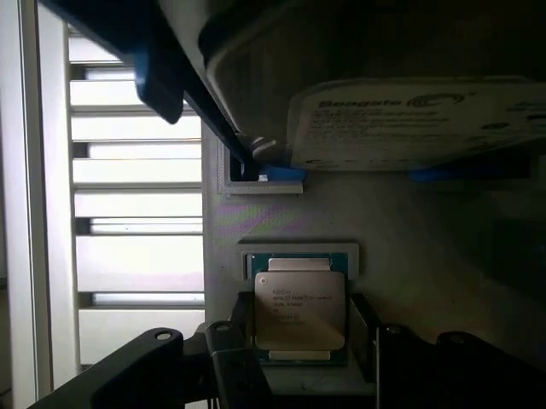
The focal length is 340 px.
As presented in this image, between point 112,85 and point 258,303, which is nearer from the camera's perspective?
point 258,303

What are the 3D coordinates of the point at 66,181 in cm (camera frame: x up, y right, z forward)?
(1.4, -10.8, 17.5)

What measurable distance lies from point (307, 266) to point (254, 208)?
39mm

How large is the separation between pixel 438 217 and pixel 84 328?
7.63 inches

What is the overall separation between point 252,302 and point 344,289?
1.60 inches

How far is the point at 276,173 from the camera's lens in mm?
158

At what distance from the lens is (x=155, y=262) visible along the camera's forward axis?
0.581 ft

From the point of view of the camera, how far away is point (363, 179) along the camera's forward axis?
6.50 inches

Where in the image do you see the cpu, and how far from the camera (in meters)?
[299, 311], 0.147 meters

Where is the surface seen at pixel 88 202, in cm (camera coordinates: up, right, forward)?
(0.3, -9.7, 17.6)

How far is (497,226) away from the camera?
162mm

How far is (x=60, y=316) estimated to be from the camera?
17.9cm

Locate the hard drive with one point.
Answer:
(401, 120)

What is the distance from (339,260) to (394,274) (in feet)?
0.105

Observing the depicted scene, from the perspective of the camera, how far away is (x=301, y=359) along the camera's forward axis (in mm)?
149

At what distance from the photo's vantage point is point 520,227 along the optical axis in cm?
14.7

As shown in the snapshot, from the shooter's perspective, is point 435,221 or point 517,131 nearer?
point 517,131

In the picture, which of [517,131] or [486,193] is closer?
[517,131]

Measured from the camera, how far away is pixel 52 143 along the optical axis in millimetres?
175
